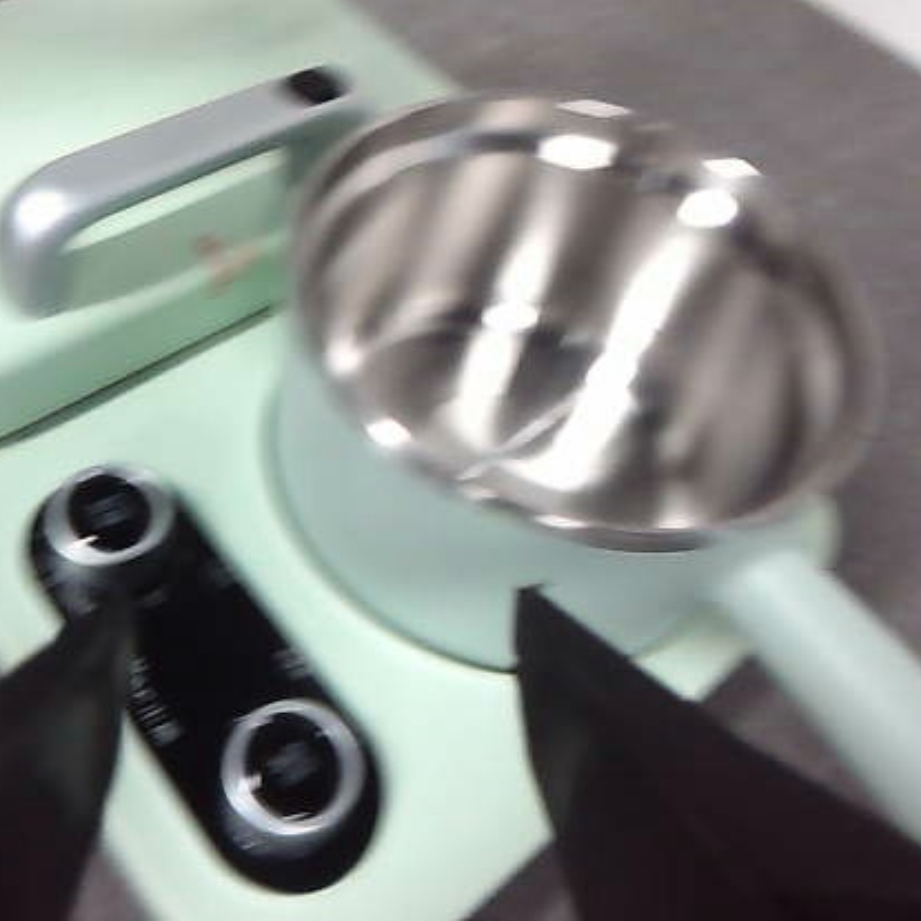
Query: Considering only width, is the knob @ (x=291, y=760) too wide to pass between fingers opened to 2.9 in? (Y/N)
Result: N.
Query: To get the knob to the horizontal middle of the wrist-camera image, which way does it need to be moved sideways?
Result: right
